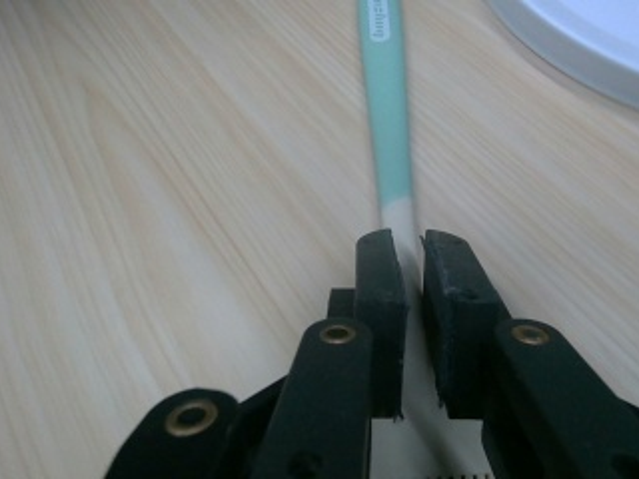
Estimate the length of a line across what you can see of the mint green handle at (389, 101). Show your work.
Real span: about 1.2 cm
Endpoints: (368, 103), (406, 101)
Span in the image = sqrt((406 - 368)^2 + (103 - 101)^2) = 38 px
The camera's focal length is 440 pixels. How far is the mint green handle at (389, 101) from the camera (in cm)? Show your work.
Distance = focal length * real span / span in the image = 440 * 1.2 / 38 = 13.9 cm
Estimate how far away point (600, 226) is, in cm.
12.0
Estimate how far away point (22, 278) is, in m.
0.13
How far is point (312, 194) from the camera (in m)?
0.13
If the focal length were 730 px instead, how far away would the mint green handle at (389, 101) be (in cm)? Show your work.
Distance = focal length * real span / span in the image = 730 * 1.2 / 38 = 23.1 cm
